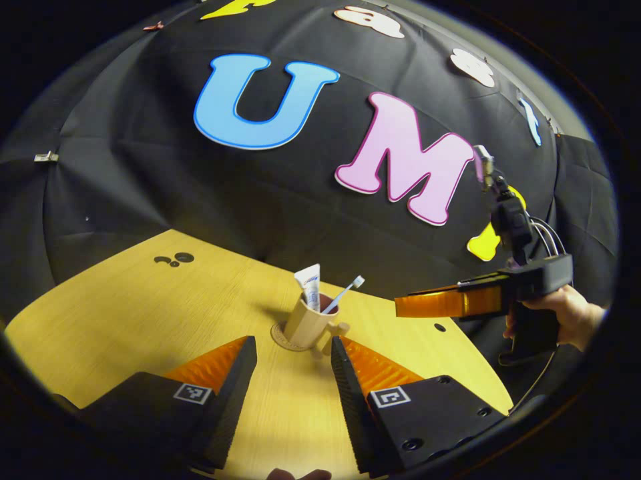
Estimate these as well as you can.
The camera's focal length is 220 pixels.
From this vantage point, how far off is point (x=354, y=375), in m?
Roughly 0.092 m from the viewpoint.
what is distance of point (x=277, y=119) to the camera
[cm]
Looks like 40.2 cm.
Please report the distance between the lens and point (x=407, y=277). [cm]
The depth is 63.7 cm.
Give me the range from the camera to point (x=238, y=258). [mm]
It's 590 mm away.
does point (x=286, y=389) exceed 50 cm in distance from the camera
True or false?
False.
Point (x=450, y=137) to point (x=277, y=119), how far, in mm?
Straight line: 450 mm.
